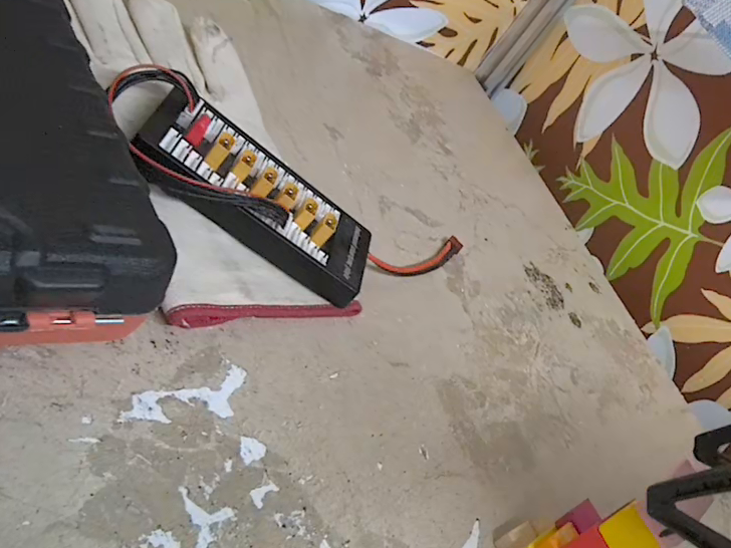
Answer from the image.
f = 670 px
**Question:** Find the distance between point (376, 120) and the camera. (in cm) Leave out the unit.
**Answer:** 67.1

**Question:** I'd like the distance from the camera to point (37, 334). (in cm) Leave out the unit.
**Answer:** 33.3

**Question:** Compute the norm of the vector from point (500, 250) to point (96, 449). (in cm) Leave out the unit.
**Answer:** 42.2

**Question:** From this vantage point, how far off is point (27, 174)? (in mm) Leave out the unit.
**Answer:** 323

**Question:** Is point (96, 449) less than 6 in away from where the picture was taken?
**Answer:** No.

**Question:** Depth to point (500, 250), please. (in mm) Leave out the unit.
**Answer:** 659

